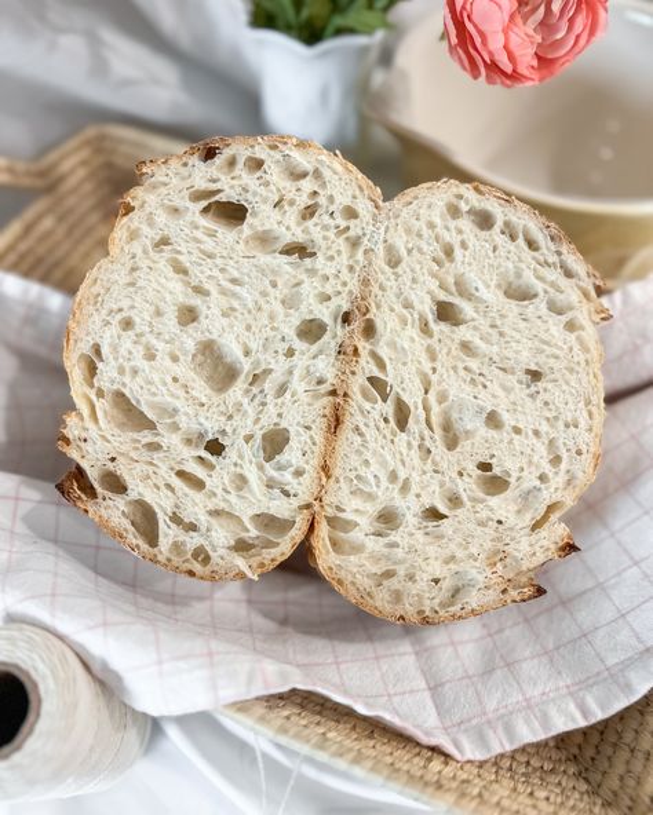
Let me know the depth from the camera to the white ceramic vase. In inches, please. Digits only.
23.0
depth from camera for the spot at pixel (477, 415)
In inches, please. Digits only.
19.0
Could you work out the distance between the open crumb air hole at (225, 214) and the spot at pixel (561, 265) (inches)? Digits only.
5.0
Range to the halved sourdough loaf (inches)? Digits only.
19.1
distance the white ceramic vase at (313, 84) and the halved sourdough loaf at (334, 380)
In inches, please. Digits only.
6.6
